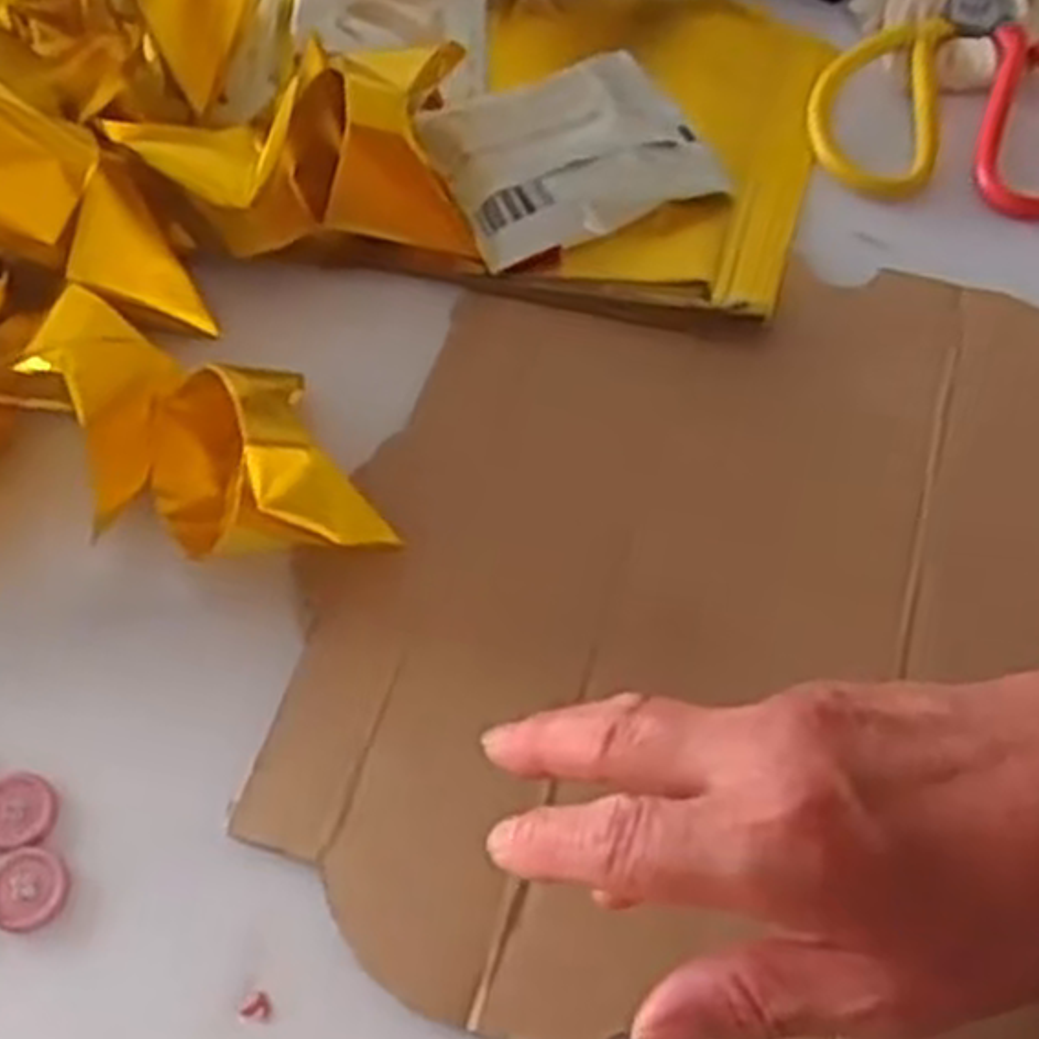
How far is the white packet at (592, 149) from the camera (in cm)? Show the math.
Edge pixels: (452, 196), (684, 117)
True span ≈ 10.3 cm
Apparent span = √((684 - 452)² + (196 - 117)²) = 245 px
Focal length ≈ 1370 px
Distance = focal length · true span / apparent span = 1370 · 10.3 / 245 = 57.6 cm
